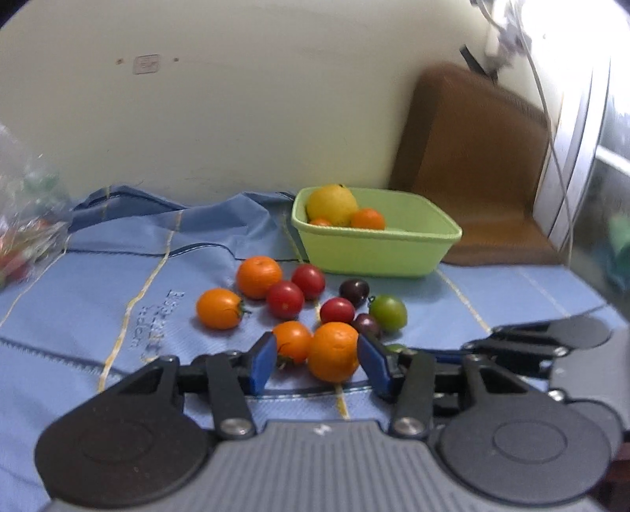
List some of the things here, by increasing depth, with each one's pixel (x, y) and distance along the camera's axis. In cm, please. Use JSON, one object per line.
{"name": "orange tomato", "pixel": [332, 357], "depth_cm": 16.5}
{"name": "orange tomato", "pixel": [294, 340], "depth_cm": 17.5}
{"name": "orange tomato", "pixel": [219, 308], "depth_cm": 19.4}
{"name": "dark purple cherry tomato", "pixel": [364, 323], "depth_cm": 20.3}
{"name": "red cherry tomato", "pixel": [335, 309], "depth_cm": 21.0}
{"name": "red cherry tomato", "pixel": [285, 300], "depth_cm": 21.4}
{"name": "green cherry tomato", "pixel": [390, 313], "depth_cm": 21.5}
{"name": "orange tomato", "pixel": [255, 275], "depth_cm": 22.9}
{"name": "red cherry tomato", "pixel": [308, 277], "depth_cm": 23.9}
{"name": "dark purple cherry tomato", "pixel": [356, 291], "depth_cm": 23.9}
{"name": "light green plastic basket", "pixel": [418, 234], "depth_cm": 25.1}
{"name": "orange tomato", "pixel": [365, 218], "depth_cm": 33.2}
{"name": "yellow lemon", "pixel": [336, 204], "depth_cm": 33.9}
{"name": "brown wooden board", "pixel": [469, 145], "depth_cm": 38.4}

